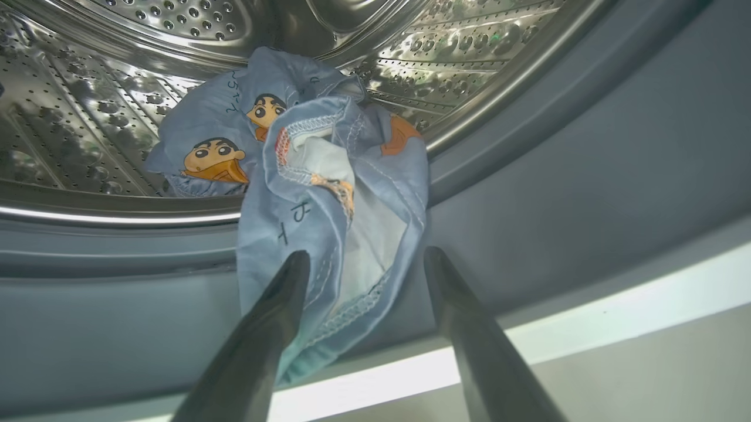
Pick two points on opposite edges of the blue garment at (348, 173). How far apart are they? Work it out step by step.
Actual size ~ 10.0 cm
Edges: (237, 241), (417, 132)
Size in pixels = sqrt((417 - 237)**2 + (241 - 132)**2) = 210 px
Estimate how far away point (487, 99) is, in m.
0.128
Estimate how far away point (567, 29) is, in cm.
10.5
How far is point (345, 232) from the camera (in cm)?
10.4
